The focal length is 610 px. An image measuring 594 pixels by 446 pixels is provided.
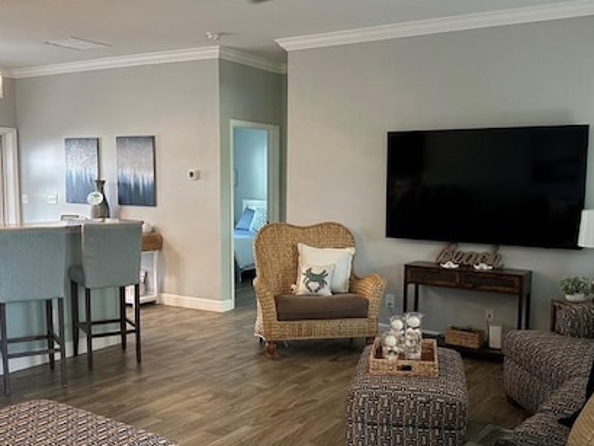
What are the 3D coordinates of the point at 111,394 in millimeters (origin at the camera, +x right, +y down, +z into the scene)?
(-1269, 1175, 4237)

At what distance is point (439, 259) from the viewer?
5.26 m

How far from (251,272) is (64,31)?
164 inches

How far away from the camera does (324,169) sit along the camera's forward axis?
19.7ft

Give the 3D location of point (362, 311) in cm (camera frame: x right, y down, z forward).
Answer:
(55, 74, 509)

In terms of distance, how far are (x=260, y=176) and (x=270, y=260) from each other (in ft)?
15.3

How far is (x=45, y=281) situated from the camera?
4321 millimetres

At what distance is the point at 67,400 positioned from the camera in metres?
4.13

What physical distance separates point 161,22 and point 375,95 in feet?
6.46

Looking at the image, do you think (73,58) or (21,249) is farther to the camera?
(73,58)

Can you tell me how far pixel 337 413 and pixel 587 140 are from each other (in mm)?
2793

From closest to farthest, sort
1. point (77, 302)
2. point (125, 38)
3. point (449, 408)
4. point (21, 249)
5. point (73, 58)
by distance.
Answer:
point (449, 408), point (21, 249), point (77, 302), point (125, 38), point (73, 58)

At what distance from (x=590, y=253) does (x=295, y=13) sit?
3031mm

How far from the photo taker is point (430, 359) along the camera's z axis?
11.0 ft

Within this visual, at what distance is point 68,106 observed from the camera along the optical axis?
784 cm

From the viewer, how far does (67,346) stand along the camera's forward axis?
5181 millimetres

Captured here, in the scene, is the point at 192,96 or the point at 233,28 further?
the point at 192,96

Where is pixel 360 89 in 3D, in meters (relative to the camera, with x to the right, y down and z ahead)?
(0.60, -1.23, 5.72)

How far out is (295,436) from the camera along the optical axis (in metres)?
3.50

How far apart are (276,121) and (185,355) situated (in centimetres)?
342

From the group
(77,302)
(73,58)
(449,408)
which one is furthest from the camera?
(73,58)

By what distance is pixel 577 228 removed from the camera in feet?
15.2

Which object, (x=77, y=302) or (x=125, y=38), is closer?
(x=77, y=302)
